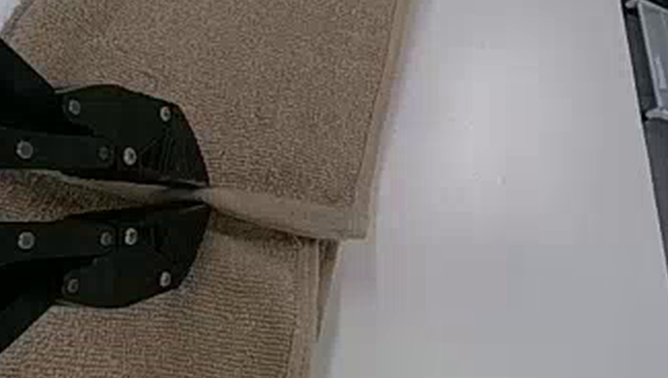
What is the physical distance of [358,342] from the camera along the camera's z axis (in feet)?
0.703

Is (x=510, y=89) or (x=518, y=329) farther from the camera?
(x=510, y=89)

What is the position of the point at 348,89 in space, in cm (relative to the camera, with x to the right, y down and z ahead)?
(0.8, -5.5, 24.8)

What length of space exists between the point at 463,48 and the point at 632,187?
15.8cm

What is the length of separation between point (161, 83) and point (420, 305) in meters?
0.171

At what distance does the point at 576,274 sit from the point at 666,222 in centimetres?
161.5

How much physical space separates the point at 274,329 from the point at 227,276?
0.031 metres

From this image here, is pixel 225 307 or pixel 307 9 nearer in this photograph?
pixel 225 307

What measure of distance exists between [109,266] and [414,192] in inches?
6.40

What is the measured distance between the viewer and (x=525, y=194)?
0.277 m

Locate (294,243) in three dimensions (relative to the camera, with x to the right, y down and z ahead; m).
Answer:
(-0.018, 0.026, 0.211)

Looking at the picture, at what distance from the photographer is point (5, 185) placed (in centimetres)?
18.4

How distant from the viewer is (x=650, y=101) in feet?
5.465

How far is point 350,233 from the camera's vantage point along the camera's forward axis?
215 mm

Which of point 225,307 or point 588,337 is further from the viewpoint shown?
point 588,337

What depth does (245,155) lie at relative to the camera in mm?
218

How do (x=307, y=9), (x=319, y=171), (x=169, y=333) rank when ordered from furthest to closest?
(x=307, y=9), (x=319, y=171), (x=169, y=333)

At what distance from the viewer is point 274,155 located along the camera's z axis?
0.730 ft

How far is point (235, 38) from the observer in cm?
23.9

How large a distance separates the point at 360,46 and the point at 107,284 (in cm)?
18.7

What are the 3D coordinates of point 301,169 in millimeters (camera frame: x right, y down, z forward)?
(-16, -10, 224)

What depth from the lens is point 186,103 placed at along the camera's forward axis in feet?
0.721

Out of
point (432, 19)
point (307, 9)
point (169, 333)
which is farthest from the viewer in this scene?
point (432, 19)
